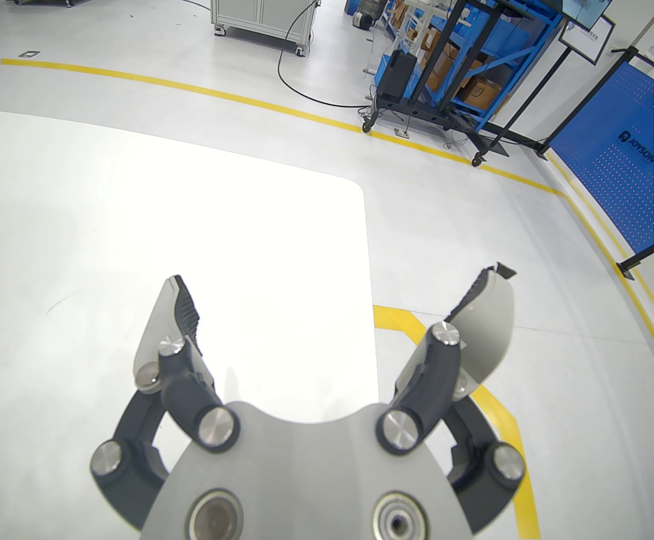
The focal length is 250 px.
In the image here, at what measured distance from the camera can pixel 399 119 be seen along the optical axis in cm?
204.5

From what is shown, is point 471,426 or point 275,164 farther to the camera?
point 275,164

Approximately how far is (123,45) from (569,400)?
372.2 centimetres

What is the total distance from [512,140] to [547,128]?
1.277 feet

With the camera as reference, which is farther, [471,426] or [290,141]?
[290,141]

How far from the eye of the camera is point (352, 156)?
5.203ft

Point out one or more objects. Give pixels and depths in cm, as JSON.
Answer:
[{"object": "worktop", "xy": [204, 203], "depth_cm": 34.7}]

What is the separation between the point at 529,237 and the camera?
1.55 m

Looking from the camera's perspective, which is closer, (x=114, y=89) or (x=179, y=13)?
(x=114, y=89)

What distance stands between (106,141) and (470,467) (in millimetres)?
528

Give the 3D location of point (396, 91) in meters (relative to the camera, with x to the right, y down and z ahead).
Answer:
(0.607, -1.259, 1.766)

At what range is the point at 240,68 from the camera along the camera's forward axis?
6.497ft

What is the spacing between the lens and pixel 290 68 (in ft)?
7.16

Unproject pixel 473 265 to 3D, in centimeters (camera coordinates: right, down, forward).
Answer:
(84.2, 2.8, 127.2)

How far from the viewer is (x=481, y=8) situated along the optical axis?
1.39m

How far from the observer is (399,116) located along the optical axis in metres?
2.08

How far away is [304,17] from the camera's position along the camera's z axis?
7.259 ft

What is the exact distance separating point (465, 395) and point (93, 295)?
336 mm
